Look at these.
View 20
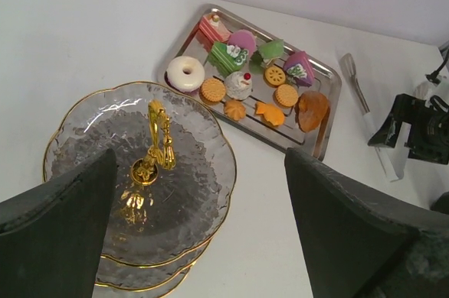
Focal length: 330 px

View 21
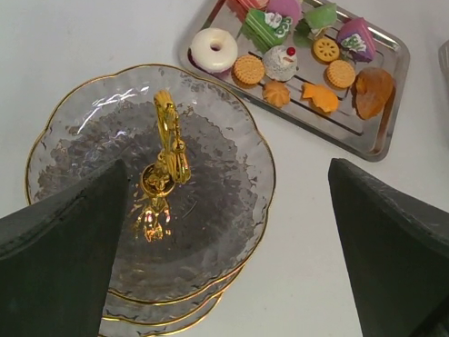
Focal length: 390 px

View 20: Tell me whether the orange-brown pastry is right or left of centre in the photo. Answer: right
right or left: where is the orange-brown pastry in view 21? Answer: right
